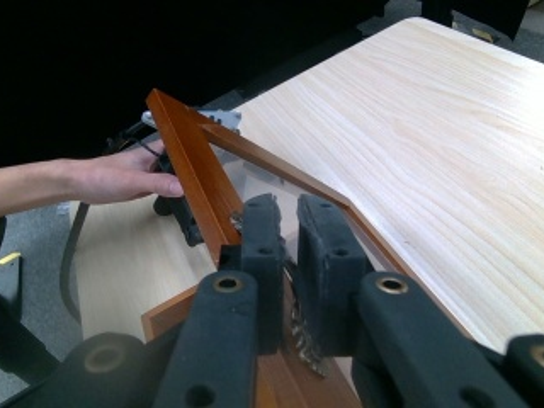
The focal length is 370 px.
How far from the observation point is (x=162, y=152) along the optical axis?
0.34 meters

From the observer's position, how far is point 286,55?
0.99 metres

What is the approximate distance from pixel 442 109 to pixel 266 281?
0.43m

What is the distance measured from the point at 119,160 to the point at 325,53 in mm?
801

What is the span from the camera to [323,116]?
1.611ft

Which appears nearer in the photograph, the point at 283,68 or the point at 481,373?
the point at 481,373

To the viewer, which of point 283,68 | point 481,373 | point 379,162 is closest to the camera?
point 481,373

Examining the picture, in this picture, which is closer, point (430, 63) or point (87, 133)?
point (430, 63)

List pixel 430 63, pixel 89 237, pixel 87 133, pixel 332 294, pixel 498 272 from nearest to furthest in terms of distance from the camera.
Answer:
pixel 332 294 → pixel 498 272 → pixel 89 237 → pixel 430 63 → pixel 87 133

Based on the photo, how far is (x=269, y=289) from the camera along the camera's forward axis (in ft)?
0.27

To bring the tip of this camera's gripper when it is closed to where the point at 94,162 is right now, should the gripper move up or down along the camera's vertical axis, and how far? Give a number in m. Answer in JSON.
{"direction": "up", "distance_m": 0.048}

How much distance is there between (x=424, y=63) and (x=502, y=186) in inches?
8.91

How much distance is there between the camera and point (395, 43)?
0.55 meters

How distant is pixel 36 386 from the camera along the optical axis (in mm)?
502

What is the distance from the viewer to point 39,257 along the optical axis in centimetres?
145.3

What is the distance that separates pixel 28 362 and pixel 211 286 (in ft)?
1.96

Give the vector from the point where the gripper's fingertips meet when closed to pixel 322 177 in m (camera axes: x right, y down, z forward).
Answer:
(0.053, -0.037, 0.312)

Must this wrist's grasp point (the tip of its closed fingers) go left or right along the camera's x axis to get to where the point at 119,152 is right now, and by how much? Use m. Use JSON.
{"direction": "left", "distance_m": 0.161}

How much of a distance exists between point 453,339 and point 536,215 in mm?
344

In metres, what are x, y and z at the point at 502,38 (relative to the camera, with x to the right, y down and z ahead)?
(0.738, -0.533, 1.213)

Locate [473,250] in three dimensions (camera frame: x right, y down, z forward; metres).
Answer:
(0.174, 0.041, 0.328)

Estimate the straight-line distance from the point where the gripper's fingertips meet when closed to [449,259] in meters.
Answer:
0.27

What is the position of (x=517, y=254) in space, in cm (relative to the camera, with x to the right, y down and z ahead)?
(20.5, 4.2, 31.7)

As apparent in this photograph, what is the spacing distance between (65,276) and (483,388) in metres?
0.53

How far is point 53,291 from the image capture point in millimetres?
1320

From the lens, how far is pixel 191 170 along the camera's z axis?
0.17 metres

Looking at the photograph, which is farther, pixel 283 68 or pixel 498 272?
pixel 283 68
